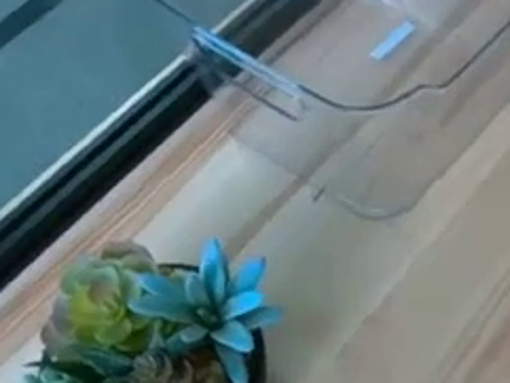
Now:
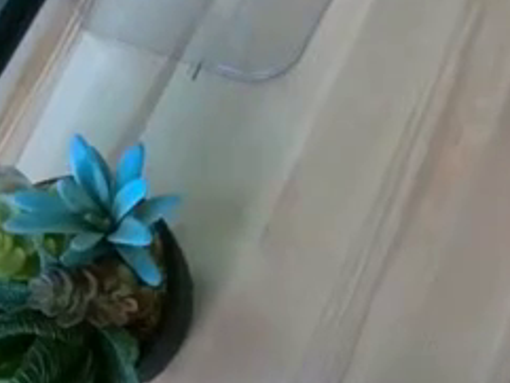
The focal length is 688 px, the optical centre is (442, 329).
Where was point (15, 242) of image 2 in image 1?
[126, 314]
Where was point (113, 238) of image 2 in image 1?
[217, 336]
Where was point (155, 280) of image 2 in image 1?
[240, 381]
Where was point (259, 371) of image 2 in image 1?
out of view
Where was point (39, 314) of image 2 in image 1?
out of view
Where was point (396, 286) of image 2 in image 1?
out of view
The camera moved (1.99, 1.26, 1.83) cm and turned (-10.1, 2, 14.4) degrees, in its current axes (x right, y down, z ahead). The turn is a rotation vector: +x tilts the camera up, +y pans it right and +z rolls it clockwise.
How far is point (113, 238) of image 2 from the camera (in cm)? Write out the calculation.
In image 1: (217, 336)
Lens distortion: small
Corrected for the turn = (217, 336) rotated by (10.1, -2, -14.4) degrees = (182, 275)
Parallax in x = 182 - 113 = 69 px
Pixels from centre = 182 - 442 = -260 px
Depth = (focal length × move right - pixels from centre × move ahead) / parallax = (688 × 1.99 - (-260) × 1.83) / 69 = (1369.12 - (-475.8)) / 69 = 1844.92 / 69 = 26.7 cm
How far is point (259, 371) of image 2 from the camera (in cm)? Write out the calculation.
In image 1: out of view, so can't triangulate
Depth ≈ 33.6 cm
